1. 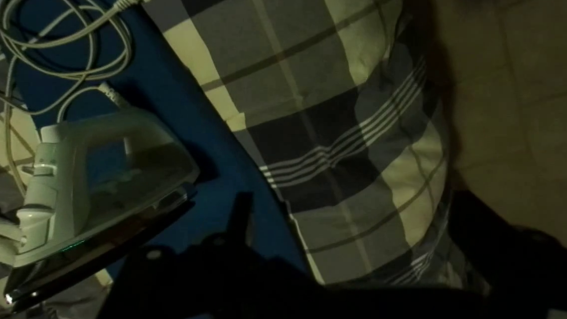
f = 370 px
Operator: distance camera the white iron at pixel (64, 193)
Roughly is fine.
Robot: Somewhere near 31 centimeters.
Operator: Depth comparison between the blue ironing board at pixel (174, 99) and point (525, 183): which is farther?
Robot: Point (525, 183) is further.
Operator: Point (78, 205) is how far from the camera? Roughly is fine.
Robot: Approximately 32 centimeters.
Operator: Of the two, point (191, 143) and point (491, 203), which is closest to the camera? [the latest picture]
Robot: Point (191, 143) is the nearer one.
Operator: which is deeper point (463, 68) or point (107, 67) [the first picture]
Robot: Point (463, 68) is further away.
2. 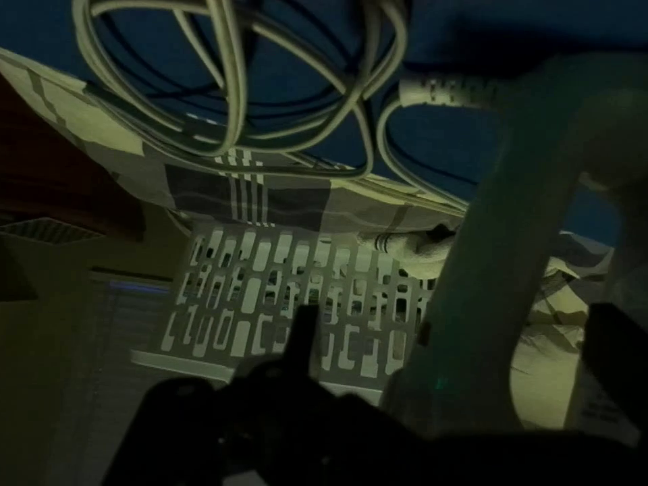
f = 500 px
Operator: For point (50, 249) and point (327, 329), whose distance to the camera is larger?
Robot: Looks like point (50, 249).
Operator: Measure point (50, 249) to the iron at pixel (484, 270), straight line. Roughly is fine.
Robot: I get 208 centimeters.
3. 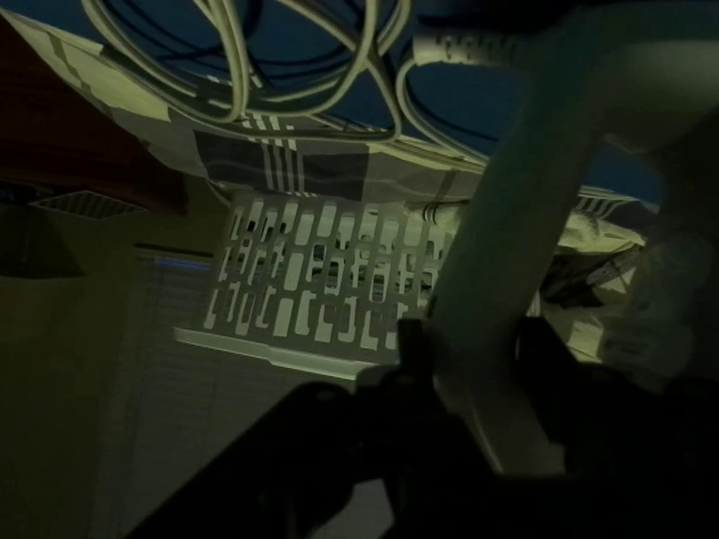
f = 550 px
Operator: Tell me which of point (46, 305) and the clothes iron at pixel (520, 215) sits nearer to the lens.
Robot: The closer one is the clothes iron at pixel (520, 215).
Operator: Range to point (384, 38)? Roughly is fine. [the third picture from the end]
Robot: 44 centimeters, roughly.
